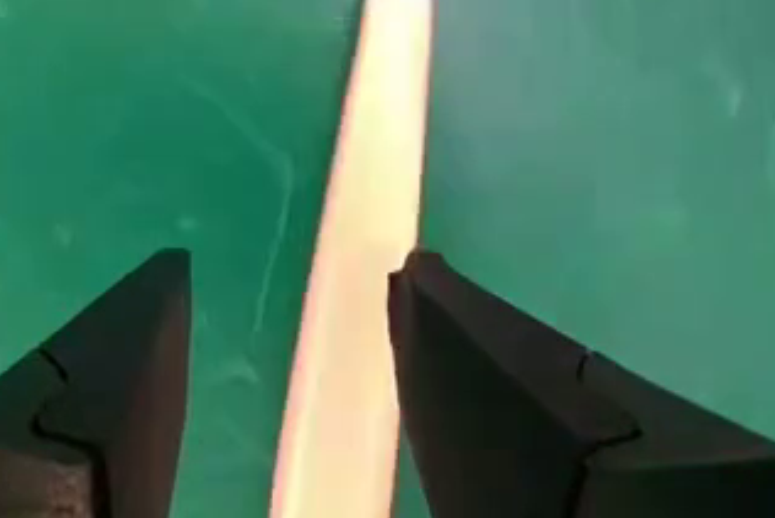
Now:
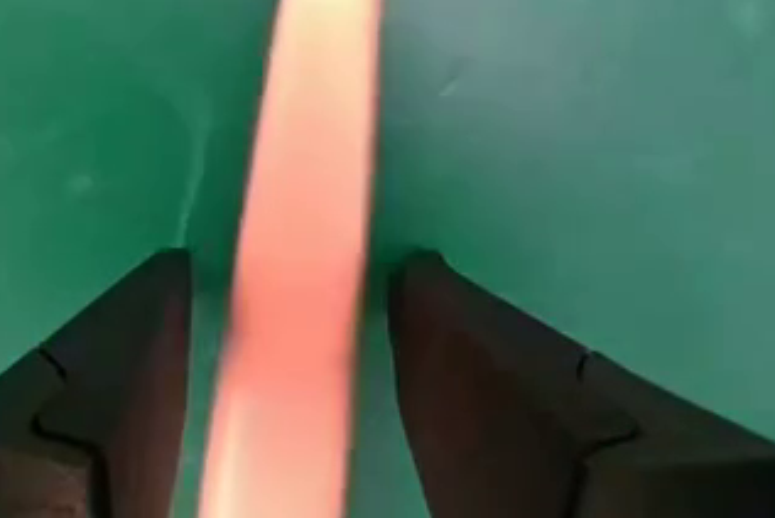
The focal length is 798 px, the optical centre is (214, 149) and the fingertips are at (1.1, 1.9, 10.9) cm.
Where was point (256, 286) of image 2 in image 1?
[325, 306]
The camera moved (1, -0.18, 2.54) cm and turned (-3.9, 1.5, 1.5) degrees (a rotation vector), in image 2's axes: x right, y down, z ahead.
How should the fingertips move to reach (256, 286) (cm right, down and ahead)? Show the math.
Match in image 1: (325, 306)
Lens distortion: small
Corrected for the turn = (325, 306) rotated by (3.9, -1.5, -1.5) degrees = (306, 247)
Shift in x = 306 - 256 = 50 px
Pixels from centre = 306 - 214 = 92 px
Depth = (focal length · move right - pixels from centre · move ahead) / shift = (798 · 1 - 92 · 2.54) / 50 = (798 - 233.68) / 50 = 564.32 / 50 = 11.3 cm
Right of the camera = (x - centre x) · depth / focal length = (256 - 214) · 11.3 / 798 = 0.6 cm
Down from the camera = (y - centre y) · depth / focal length = (286 - 149) · 11.3 / 798 = 1.9 cm
Offset = (right, down, depth) - fingertips = (0.6, 1.9, 11.3) - (1.1, 1.9, 10.9) = (-0.5, 0.0, 0.4) cm
Is that point where the fingertips would close? yes
